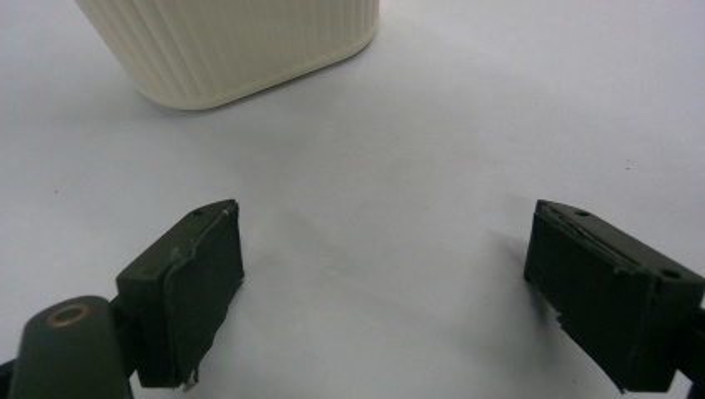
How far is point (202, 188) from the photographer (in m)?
0.12

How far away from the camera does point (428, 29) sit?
14.9 centimetres

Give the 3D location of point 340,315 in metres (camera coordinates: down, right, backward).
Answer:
(0.031, -0.003, -0.097)

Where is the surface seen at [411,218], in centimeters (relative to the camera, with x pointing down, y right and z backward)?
(0.6, 1.8, -11.0)

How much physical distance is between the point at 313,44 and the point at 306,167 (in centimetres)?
4.3

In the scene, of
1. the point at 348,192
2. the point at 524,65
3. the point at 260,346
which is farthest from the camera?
the point at 524,65

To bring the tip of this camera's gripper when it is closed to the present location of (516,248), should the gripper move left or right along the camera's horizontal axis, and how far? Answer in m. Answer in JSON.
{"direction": "right", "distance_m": 0.039}

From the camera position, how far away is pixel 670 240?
0.11 meters

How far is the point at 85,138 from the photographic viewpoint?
0.12 metres

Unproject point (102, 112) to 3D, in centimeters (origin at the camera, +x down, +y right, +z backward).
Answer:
(-3.1, -9.0, -13.0)

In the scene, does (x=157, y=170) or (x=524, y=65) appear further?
(x=524, y=65)

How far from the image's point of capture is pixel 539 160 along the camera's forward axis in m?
0.12

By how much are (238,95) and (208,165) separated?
0.090 ft

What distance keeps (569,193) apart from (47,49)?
0.20 metres

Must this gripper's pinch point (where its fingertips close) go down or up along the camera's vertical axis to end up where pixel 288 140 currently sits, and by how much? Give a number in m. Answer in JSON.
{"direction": "up", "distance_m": 0.027}

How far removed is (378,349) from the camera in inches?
3.67

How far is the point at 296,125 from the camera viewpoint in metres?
0.13

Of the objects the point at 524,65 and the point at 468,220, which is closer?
the point at 468,220

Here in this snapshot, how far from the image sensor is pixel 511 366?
0.300 ft

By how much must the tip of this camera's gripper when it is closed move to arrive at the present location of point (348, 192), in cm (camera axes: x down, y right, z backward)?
(-0.9, -1.0, -0.2)

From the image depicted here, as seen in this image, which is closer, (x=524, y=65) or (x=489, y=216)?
(x=489, y=216)

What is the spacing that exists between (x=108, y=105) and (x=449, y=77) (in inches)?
4.98

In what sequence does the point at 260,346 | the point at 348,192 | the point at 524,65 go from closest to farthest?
the point at 260,346 < the point at 348,192 < the point at 524,65

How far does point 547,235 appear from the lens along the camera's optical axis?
78mm

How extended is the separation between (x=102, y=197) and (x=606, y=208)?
0.16 meters

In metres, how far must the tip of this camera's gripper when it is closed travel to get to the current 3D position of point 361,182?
0.01

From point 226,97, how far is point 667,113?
0.16m
